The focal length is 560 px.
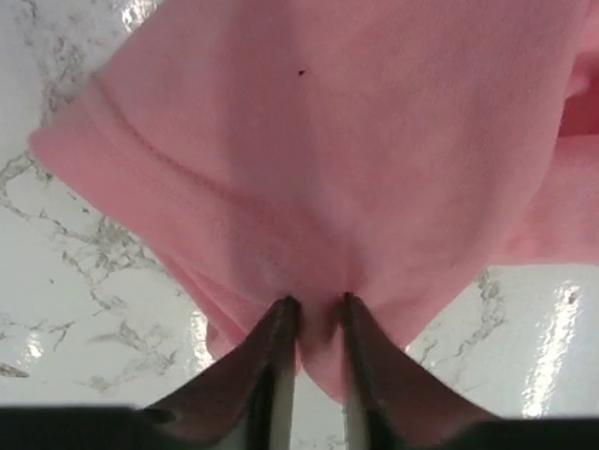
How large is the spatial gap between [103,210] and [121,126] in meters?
0.029

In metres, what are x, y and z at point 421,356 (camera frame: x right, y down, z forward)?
(0.048, 0.051, 0.215)

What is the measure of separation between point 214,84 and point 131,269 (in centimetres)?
7.3

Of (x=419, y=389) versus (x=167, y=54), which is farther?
(x=167, y=54)

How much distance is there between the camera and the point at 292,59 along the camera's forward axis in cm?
14.3

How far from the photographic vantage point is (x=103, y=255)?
0.182 meters

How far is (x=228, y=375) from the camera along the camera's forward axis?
9.3 cm

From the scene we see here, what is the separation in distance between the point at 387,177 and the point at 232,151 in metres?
0.043

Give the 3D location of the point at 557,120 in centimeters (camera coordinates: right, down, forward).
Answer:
(6.5, -2.6, 13.9)

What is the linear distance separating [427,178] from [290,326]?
5.5 centimetres

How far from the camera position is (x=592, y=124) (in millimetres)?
148

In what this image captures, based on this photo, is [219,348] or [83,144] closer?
[83,144]

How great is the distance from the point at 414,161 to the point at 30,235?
120 mm

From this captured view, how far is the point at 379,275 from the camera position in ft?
0.536

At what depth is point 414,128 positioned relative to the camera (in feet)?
0.484

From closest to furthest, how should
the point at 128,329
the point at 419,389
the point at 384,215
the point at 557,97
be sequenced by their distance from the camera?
the point at 419,389, the point at 557,97, the point at 384,215, the point at 128,329

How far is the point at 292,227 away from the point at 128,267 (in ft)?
0.198

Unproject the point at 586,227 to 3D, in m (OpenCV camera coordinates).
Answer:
(0.079, 0.001, 0.150)

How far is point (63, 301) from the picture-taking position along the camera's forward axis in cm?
19.1

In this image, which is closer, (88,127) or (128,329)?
(88,127)

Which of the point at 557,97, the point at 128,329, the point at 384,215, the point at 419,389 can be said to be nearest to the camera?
the point at 419,389

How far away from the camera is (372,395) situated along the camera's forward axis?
0.281ft

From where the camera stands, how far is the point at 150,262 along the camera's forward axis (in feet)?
0.604
